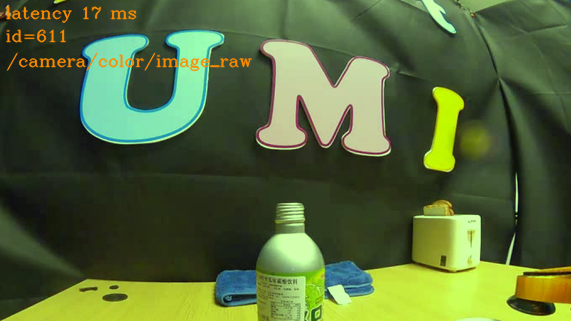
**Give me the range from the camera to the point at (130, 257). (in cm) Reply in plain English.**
I'd say 49.6 cm.

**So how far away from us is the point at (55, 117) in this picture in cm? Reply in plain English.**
Close to 44.3 cm.

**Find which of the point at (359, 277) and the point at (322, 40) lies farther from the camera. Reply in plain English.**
The point at (322, 40), by depth.

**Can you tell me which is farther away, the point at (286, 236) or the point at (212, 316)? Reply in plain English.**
The point at (212, 316), by depth.

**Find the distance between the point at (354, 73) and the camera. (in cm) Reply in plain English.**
I'd estimate 66.7 cm.

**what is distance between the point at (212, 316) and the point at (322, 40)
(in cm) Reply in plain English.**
Close to 75.2 cm.

